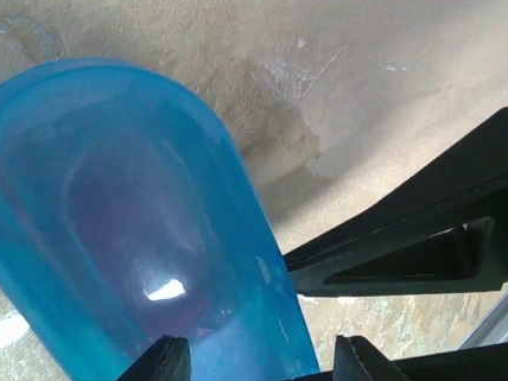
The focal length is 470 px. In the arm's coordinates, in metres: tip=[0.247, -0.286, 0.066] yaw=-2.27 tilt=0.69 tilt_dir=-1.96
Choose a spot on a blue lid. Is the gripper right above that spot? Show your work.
Blue lid: pixel (113, 215)
Where the gripper would land: (161, 285)
Error right in the image: about -0.011 m
Error up in the image: about 0.022 m
Image right, in the arm's axes = (cos(yaw), sin(yaw)) = (cos(-2.27), sin(-2.27)) = (-0.644, -0.765)
Image up, in the arm's axes = (-sin(yaw), cos(yaw)) = (0.765, -0.644)
Move = error right * image right + error up * image up = -0.011 * (-0.644, -0.765) + 0.022 * (0.765, -0.644) = (0.024, -0.006) m
Target = tip + move = (0.247, -0.286) + (0.024, -0.006) = (0.271, -0.292) m
Length of the move = sqrt(0.024^2 + (-0.006)^2) = 0.025 m
Lined up (within 0.02 m)? 0.025 >= 0.02, so no
